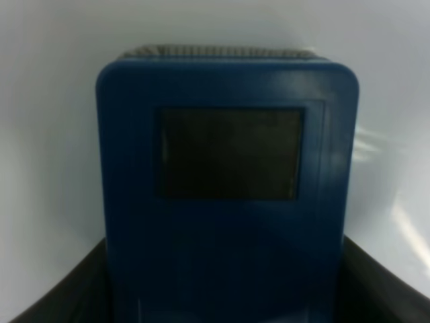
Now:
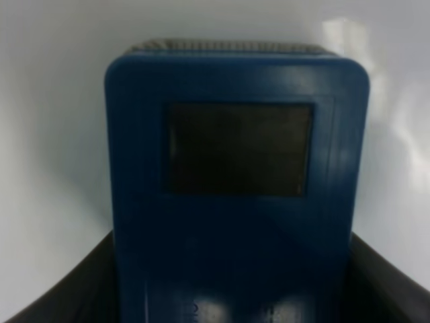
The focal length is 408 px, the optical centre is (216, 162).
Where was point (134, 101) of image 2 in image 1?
moved
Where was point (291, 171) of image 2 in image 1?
moved
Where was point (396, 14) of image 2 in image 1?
[38, 66]
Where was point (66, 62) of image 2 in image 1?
out of view
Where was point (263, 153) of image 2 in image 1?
moved
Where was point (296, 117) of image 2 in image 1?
moved
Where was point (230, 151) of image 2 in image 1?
moved
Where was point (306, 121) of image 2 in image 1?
moved
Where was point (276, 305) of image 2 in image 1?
out of view
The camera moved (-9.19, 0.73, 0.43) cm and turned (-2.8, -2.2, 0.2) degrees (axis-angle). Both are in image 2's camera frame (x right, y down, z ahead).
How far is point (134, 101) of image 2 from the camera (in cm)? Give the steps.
Same point in image 1: it moved, so can't triangulate
Depth ~ 8.2 cm
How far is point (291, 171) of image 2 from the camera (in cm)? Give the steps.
Same point in image 1: it moved, so can't triangulate
Depth ~ 8.6 cm
